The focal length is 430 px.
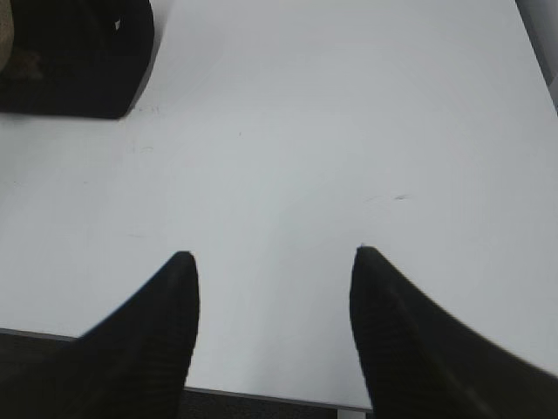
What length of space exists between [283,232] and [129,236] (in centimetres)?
13.5

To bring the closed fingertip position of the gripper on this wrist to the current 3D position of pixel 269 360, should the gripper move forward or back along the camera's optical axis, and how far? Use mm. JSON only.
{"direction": "forward", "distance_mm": 201}

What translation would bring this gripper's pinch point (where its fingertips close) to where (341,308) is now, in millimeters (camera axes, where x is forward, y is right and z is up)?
(222, 50, -67)

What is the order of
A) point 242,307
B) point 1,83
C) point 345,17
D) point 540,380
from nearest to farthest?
point 540,380 → point 242,307 → point 1,83 → point 345,17

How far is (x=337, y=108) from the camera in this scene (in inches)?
18.02

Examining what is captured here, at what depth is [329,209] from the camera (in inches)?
15.43

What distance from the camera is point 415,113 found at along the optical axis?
45.4 cm

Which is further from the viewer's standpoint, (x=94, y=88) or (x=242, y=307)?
(x=94, y=88)

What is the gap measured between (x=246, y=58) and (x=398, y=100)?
0.180 m

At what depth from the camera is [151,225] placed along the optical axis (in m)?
0.382

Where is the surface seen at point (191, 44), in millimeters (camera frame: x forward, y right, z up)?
(509, -106, 176)

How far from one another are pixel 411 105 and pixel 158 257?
0.991 feet

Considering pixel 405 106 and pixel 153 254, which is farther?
pixel 405 106

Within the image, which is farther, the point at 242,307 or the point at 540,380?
the point at 242,307

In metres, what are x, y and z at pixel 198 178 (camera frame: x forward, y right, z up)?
(0.409, -0.079, 0.014)

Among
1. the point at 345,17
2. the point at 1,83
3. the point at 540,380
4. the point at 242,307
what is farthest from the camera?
the point at 345,17

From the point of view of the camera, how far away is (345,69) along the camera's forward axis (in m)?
0.490

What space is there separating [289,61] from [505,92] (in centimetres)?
24.1

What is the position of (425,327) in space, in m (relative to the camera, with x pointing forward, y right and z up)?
(0.080, 0.027, -0.025)

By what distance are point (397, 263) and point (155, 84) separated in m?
0.317

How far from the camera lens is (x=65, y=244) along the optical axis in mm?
371

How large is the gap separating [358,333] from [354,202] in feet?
0.947

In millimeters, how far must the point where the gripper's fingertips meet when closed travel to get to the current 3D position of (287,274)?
241

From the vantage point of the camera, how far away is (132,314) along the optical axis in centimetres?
8.4

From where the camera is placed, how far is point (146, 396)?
7.4 cm

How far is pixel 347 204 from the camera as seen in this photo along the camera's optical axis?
15.54 inches

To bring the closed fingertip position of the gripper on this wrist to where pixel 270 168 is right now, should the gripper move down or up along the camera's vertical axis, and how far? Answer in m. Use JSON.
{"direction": "up", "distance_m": 0.049}
